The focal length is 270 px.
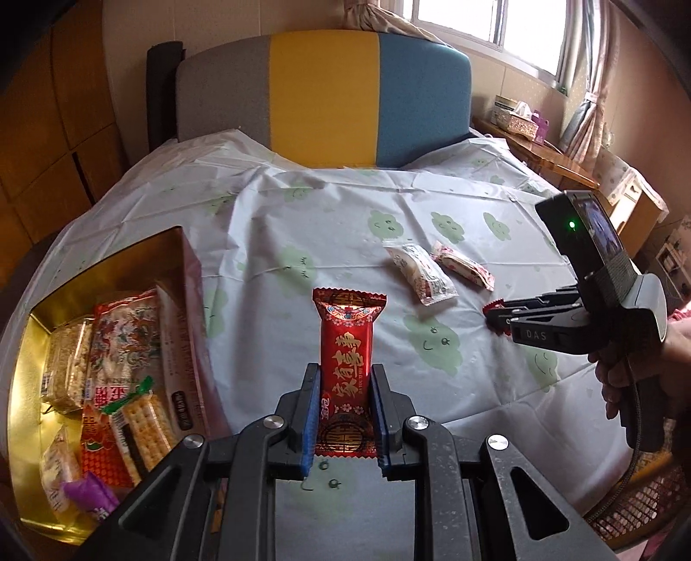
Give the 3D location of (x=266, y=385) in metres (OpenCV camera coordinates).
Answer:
(-0.058, 0.063, 0.187)

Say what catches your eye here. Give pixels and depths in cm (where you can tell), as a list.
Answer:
- long red snack pack [348, 367]: 10.7 cm
- tissue box [516, 118]: 75.7 cm
- gold-lined box [26, 371]

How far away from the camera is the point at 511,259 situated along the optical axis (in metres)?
0.304

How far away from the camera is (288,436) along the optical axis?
0.073m

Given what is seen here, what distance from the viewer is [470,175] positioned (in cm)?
69.0

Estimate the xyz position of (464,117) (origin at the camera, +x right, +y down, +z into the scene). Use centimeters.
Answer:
(45.7, -69.4, 74.3)

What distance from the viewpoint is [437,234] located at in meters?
0.320

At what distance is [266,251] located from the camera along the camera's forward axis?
278 mm

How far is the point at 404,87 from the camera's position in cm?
67.8

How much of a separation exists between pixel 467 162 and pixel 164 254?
88.6 centimetres

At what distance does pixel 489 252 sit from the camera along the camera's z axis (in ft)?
1.014

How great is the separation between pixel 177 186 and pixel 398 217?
0.404m

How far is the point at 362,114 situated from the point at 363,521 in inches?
39.24

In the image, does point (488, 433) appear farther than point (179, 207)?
No

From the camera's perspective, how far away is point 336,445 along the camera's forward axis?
0.095 metres

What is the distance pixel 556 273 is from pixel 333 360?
1.228ft

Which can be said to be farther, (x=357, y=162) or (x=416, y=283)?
(x=357, y=162)

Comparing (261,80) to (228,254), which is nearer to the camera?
(228,254)
